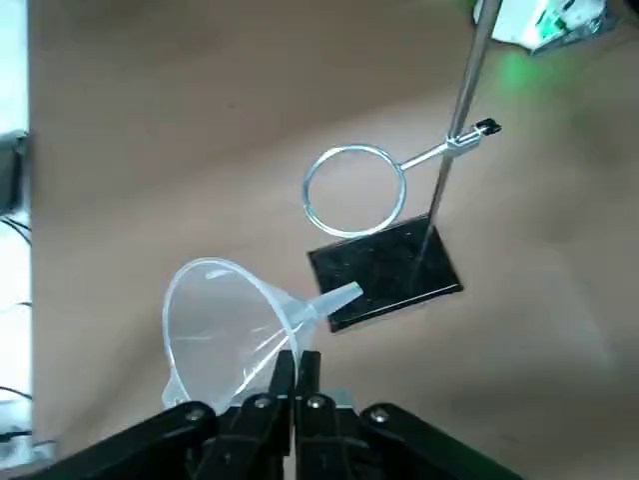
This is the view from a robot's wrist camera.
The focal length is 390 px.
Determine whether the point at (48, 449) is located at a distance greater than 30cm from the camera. yes
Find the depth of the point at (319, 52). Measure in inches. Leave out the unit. 30.4
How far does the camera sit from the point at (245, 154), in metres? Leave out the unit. 0.717
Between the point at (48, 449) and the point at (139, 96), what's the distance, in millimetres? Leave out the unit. 658
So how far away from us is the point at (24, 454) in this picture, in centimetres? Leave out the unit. 58.9
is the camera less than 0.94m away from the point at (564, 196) yes
